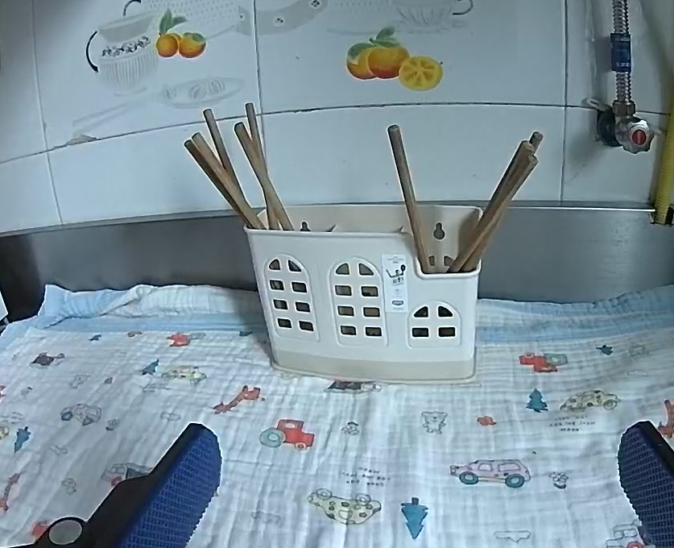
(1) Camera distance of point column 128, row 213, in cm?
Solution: 61.0
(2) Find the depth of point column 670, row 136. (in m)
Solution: 0.436
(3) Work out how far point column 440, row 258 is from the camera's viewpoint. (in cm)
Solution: 43.4
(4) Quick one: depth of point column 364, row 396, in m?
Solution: 0.416
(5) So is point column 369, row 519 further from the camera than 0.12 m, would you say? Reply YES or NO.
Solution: YES
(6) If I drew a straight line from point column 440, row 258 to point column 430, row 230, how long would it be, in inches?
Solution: 1.1
